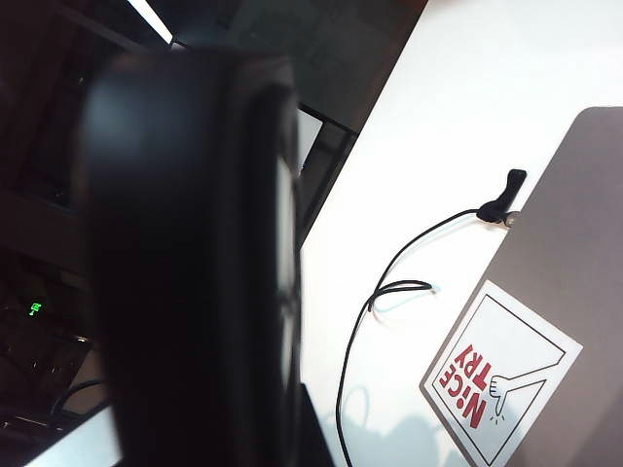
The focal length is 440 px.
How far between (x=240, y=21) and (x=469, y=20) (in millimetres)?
3258

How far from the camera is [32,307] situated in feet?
13.83

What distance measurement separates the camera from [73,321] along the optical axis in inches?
169.72

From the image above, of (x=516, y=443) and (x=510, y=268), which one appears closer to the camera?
(x=516, y=443)

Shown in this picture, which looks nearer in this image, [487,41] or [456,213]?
[456,213]

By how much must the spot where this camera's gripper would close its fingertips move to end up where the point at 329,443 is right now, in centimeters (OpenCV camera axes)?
(2.2, 18.0, 36.0)

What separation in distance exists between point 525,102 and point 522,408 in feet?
0.88

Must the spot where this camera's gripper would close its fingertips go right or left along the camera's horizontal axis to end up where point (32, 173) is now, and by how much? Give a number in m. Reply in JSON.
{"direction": "left", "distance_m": 2.441}

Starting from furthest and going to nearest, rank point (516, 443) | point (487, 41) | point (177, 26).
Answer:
point (177, 26) → point (487, 41) → point (516, 443)

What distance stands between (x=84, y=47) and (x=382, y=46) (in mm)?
2421

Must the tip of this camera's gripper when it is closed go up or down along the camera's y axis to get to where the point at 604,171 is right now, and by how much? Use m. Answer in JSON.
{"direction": "up", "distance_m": 0.072}

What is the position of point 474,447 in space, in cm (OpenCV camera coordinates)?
(9.3, 12.7, 26.3)

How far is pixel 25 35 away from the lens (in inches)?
139.70

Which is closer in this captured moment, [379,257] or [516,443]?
[516,443]

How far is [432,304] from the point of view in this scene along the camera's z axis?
1.287 feet

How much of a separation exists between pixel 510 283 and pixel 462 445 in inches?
4.13

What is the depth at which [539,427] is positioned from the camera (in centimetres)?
23.0

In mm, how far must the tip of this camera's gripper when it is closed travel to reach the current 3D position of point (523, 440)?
197

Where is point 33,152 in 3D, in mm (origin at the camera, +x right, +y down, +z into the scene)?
(-2422, -683, 3798)

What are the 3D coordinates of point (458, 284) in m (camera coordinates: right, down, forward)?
(0.118, 0.044, 0.370)

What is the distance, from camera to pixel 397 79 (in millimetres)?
746

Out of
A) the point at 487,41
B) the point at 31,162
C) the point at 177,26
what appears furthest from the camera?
the point at 31,162

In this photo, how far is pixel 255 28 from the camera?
11.288 feet

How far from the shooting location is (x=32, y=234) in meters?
3.89

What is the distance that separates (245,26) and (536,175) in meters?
3.54

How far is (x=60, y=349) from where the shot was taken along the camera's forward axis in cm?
436.5

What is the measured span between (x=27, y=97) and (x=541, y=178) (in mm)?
4379
